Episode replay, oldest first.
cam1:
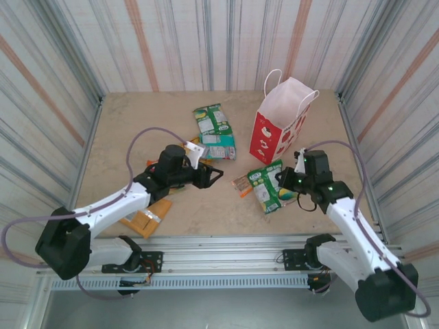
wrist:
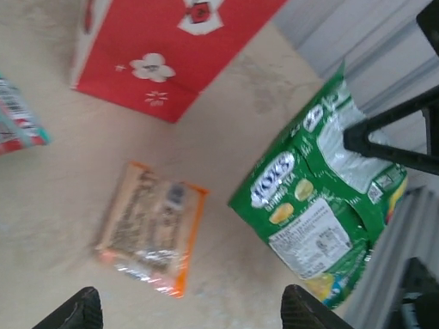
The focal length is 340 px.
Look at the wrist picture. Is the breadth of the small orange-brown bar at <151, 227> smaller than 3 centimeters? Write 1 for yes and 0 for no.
0
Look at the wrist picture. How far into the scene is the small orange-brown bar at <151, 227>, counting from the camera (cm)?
27.2
